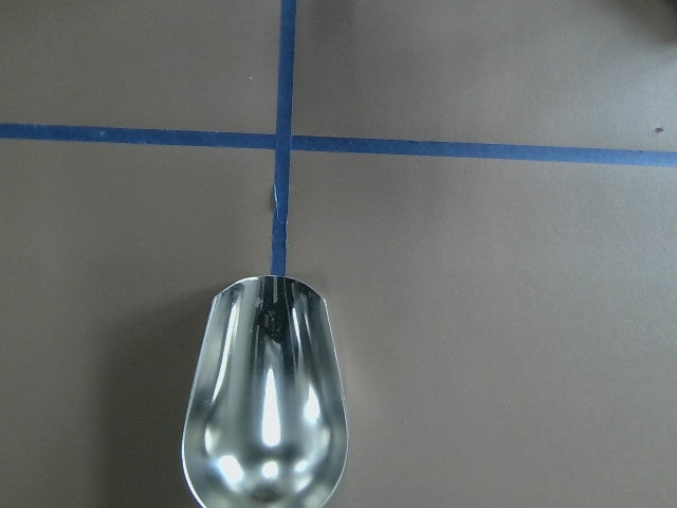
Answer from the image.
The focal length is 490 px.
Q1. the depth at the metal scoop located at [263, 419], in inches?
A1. ~12.0 in

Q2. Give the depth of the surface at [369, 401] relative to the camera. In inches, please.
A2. ~13.0 in

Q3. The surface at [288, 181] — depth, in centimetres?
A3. ~32.7 cm

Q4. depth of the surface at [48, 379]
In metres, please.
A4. ~0.321 m

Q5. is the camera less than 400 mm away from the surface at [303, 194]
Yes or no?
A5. yes

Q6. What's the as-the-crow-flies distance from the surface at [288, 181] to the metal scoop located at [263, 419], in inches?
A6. ~6.0 in

